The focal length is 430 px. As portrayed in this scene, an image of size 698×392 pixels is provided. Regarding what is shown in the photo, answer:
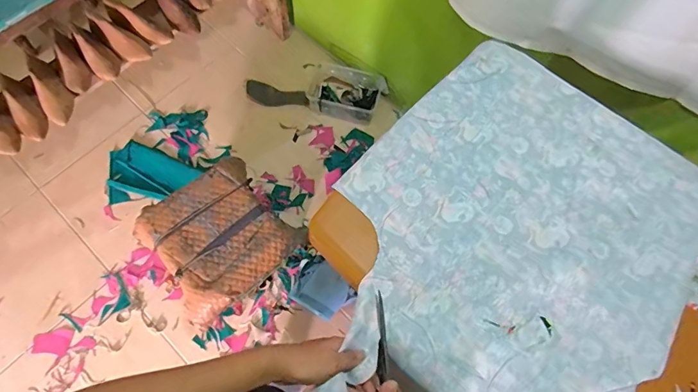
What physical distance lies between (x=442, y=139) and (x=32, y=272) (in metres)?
1.339

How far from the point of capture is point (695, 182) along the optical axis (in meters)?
0.635

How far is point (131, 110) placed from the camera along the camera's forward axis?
1491 mm

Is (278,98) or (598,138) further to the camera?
(278,98)

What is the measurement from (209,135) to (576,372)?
1.272 m

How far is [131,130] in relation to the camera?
1472mm

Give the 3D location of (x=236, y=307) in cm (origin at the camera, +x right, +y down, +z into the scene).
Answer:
(-32.7, 32.5, 123.7)

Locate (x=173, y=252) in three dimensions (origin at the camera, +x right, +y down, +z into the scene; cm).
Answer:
(-42.9, 13.9, 104.3)

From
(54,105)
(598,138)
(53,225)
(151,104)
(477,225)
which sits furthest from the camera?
(151,104)

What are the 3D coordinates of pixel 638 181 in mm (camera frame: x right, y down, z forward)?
(433, -22, 637)

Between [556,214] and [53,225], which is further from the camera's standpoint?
[53,225]

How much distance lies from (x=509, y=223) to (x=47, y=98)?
50.17 inches

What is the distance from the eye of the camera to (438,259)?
0.569 metres

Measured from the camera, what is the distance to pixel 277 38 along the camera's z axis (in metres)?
1.636

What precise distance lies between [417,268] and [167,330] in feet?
3.114

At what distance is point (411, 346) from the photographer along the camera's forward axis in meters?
0.515

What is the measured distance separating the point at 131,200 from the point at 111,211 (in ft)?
0.232

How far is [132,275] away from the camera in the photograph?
4.239ft

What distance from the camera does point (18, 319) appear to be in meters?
1.243

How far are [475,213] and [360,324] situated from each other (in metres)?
0.233

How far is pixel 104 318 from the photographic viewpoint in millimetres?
1240

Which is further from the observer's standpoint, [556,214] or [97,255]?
[97,255]

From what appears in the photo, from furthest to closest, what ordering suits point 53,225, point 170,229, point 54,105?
point 53,225 → point 54,105 → point 170,229
